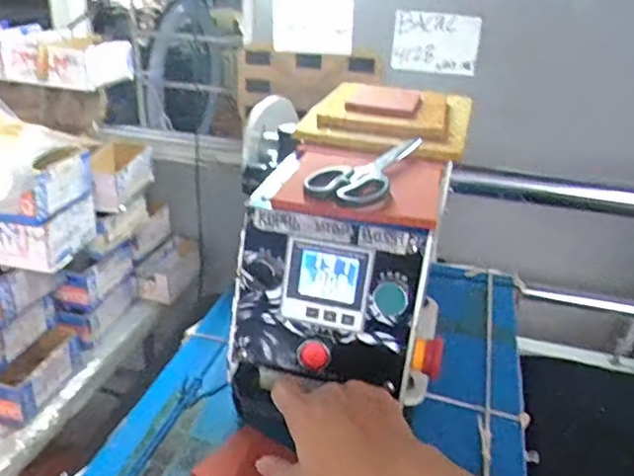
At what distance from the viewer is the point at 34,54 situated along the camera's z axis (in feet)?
3.530

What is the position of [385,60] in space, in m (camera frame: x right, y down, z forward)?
(0.132, -0.342, 1.110)

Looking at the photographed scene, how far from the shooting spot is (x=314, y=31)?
1.126m

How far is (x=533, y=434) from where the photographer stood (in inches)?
42.00

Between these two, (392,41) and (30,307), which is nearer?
(30,307)

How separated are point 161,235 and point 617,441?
988 millimetres

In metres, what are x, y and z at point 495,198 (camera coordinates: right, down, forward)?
(0.264, -0.059, 0.852)

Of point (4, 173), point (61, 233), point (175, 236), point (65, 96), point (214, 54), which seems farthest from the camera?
point (214, 54)

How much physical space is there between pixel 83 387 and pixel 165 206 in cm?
46.0

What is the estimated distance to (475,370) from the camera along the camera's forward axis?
700mm

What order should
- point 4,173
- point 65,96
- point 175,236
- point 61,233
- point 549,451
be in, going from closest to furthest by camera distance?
point 4,173, point 61,233, point 549,451, point 65,96, point 175,236

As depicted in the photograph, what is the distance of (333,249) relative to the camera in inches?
18.35

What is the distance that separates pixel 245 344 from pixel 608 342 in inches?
34.27

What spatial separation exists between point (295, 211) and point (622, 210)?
19.79 inches

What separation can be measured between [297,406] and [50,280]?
696mm

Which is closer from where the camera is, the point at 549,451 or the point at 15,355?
the point at 15,355

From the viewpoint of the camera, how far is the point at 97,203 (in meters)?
1.049

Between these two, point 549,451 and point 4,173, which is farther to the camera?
point 549,451

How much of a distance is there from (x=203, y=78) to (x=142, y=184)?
0.689 meters

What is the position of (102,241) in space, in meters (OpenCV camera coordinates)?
(-0.397, 0.006, 1.066)

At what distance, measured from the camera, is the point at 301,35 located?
3.683ft

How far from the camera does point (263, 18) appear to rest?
112.4 cm

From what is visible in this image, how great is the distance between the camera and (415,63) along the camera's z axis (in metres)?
1.097
